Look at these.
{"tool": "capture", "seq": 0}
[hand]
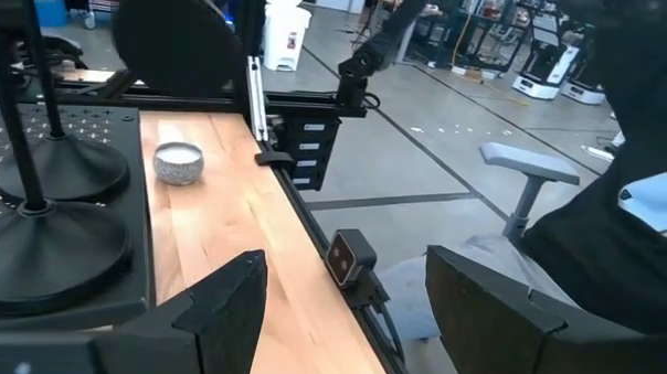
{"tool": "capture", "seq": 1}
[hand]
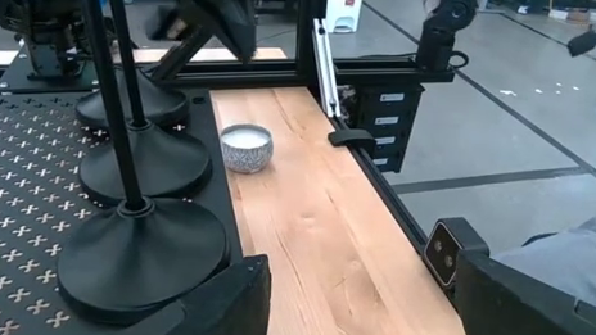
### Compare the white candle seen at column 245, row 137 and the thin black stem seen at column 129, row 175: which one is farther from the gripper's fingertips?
The white candle.

